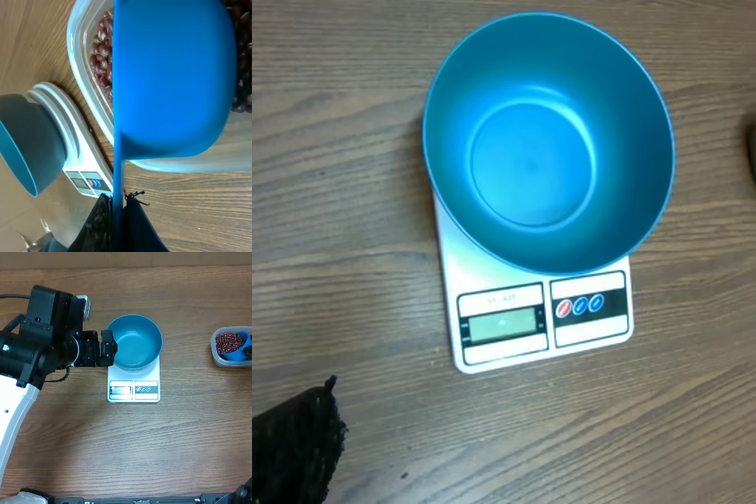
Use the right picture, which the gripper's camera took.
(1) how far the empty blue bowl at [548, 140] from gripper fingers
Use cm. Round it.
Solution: 28 centimeters
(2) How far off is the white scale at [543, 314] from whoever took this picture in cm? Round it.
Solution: 36 centimeters
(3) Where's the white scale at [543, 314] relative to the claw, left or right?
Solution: Left
